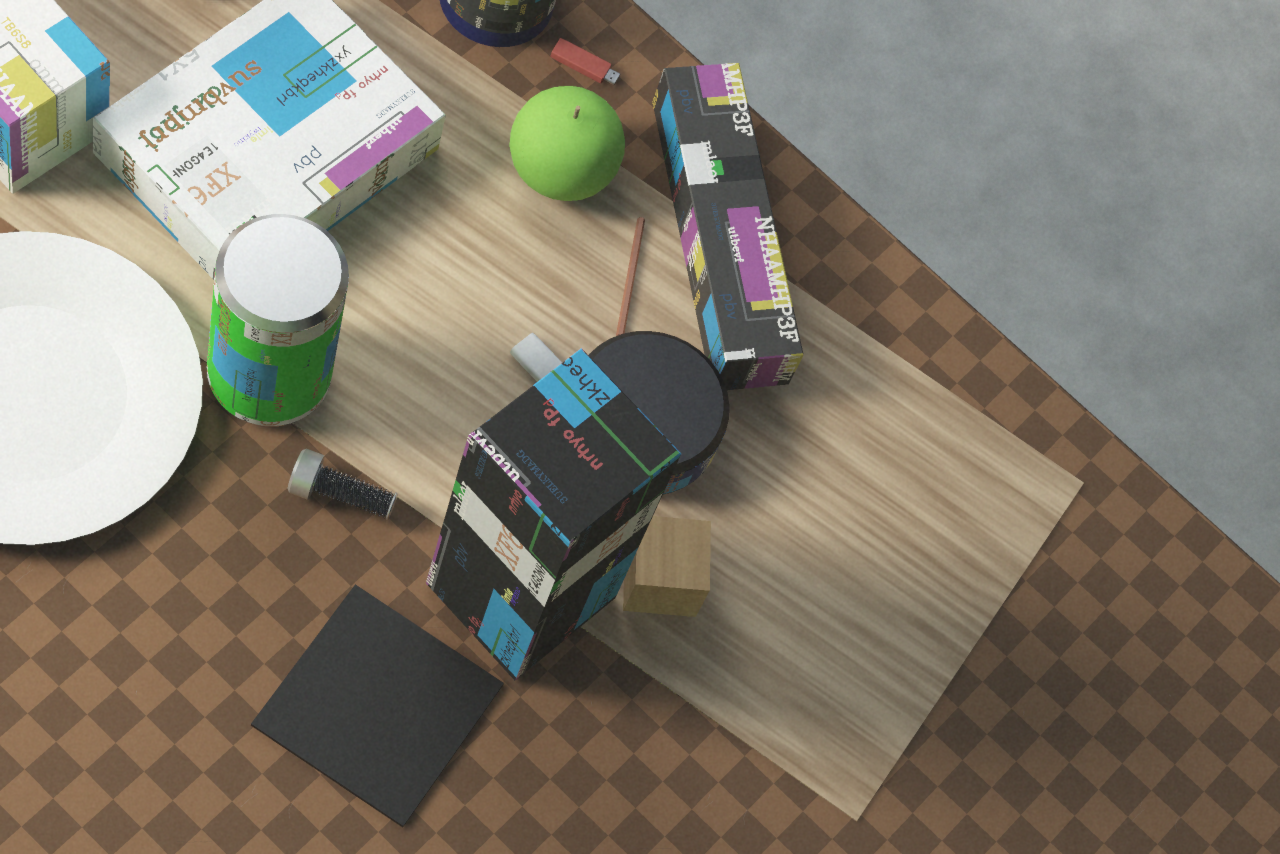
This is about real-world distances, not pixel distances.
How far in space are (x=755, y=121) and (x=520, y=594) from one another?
0.38m

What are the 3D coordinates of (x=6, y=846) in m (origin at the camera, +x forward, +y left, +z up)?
(1.428, 0.310, -0.205)

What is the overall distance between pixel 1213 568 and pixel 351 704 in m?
0.48

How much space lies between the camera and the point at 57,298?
5.064ft

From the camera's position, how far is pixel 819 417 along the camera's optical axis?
5.245ft

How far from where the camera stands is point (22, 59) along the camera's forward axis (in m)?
1.52

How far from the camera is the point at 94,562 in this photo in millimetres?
1495

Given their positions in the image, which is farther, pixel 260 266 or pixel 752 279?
pixel 752 279

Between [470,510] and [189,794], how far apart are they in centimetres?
20.8

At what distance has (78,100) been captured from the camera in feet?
5.05

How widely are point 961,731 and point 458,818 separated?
0.27 m

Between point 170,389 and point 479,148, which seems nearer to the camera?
point 170,389

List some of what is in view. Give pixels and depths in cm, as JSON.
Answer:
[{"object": "box", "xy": [549, 512], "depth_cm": 133.8}]

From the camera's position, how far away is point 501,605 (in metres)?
1.45

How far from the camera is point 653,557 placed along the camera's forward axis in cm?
150.5

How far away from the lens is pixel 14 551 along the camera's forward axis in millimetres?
1490

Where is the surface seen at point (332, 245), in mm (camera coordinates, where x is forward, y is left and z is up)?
(1454, 153, 90)

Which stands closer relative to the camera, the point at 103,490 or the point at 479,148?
the point at 103,490
